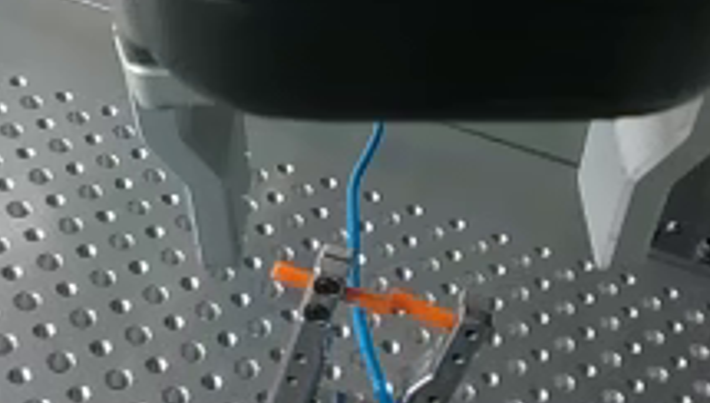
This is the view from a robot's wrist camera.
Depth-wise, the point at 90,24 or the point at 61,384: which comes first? the point at 61,384
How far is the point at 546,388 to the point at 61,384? 0.181 meters
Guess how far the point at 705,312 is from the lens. 0.446 meters
